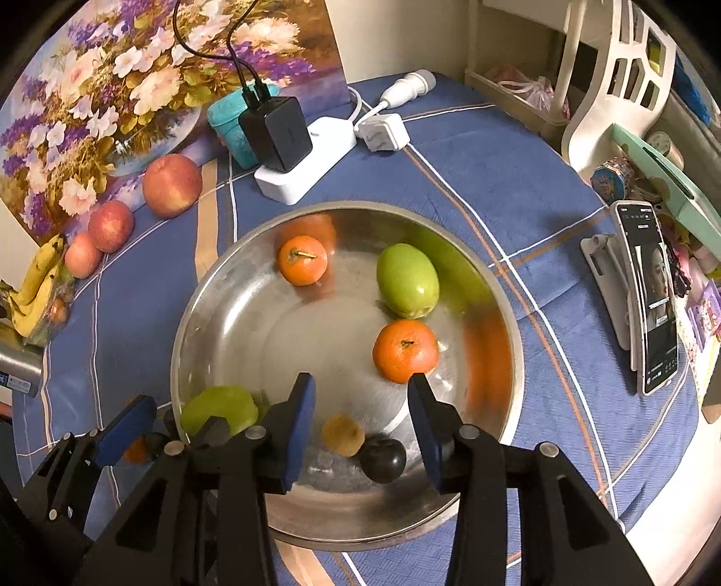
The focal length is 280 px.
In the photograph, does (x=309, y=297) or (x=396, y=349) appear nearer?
(x=396, y=349)

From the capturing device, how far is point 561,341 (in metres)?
0.169

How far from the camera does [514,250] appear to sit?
202 millimetres

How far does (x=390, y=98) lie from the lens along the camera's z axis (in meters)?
0.285

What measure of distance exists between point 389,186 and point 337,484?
0.251 metres

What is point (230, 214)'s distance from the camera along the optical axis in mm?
255

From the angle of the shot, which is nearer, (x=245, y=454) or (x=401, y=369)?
(x=245, y=454)

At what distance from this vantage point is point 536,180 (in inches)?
9.04

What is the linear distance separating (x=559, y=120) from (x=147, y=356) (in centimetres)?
61.6

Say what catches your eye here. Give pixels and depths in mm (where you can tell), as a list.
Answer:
- phone (650, 297)
- steel bowl (189, 325): 180 mm

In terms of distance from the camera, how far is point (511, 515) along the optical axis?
0.424 ft

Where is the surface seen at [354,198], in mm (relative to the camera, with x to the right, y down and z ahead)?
(-4, -104, 243)

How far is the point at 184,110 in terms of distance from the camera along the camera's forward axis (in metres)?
0.235

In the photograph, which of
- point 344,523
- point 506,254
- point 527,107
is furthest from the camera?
point 527,107

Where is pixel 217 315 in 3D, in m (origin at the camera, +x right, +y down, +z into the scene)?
(-0.111, 0.004, 0.197)

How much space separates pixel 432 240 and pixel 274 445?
16.1 cm

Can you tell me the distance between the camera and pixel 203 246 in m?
0.236

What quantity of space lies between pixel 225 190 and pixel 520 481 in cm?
34.9
